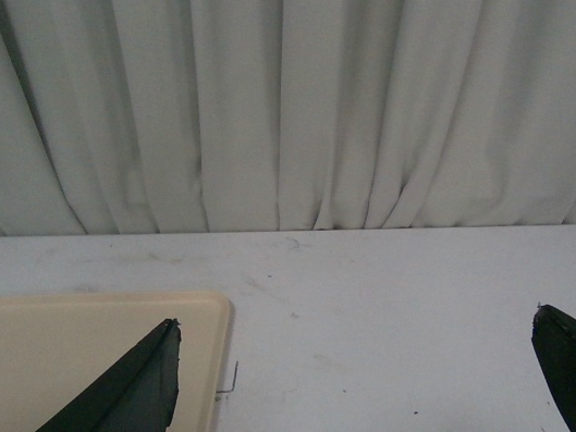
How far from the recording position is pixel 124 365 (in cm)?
8.1

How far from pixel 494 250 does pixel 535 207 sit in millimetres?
90

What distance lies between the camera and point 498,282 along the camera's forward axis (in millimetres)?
517

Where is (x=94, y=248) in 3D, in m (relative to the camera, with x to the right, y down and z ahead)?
(-0.260, 0.044, 0.588)

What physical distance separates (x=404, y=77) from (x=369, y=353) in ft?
0.971

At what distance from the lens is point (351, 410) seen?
1.197ft

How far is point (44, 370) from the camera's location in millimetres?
412

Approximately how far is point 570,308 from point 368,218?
0.262 m

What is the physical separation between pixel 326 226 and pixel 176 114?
0.249 metres

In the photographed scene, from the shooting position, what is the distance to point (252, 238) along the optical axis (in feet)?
1.982

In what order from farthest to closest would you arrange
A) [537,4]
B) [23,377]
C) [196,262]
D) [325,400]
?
1. [196,262]
2. [537,4]
3. [23,377]
4. [325,400]

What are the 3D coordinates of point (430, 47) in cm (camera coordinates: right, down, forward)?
(15.1, -17.9, 45.6)

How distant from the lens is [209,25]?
44.6 cm

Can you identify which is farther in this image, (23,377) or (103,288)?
(103,288)

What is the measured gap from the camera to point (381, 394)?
0.379 meters

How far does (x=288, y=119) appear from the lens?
1.653 feet

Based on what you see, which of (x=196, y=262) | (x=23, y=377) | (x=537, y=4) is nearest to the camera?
(x=23, y=377)

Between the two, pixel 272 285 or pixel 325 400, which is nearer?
pixel 325 400

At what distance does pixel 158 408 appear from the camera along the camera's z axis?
0.085m

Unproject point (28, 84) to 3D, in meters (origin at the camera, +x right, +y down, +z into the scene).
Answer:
(-0.288, -0.147, 0.491)

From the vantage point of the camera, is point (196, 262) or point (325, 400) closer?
point (325, 400)

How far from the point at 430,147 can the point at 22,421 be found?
1.630 ft
